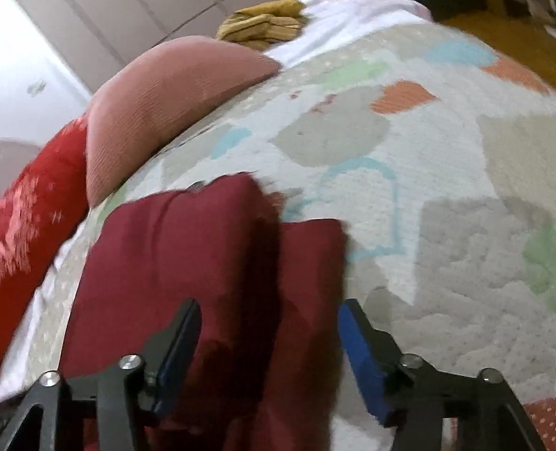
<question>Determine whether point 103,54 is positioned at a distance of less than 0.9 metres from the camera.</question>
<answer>No</answer>
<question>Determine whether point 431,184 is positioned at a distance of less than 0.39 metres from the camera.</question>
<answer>Yes</answer>
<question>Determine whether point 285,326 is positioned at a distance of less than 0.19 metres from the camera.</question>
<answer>Yes</answer>
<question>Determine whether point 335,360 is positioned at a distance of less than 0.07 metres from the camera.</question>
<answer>No</answer>
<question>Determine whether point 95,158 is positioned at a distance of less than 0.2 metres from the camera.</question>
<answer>No</answer>
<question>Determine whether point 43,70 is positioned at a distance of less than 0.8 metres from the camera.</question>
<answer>No</answer>
